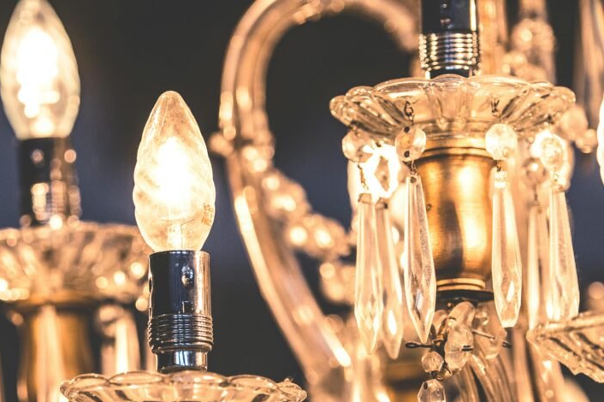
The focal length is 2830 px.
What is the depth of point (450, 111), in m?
1.244
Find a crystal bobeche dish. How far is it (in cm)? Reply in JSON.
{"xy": [182, 400], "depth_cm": 119.6}
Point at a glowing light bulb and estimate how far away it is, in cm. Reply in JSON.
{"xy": [173, 179], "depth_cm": 124.3}
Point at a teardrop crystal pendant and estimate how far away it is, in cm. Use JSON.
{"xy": [419, 262], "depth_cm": 122.6}
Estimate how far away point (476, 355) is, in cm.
128.5
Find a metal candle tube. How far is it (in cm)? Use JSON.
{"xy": [180, 309], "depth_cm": 121.8}
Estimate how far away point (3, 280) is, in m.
1.591
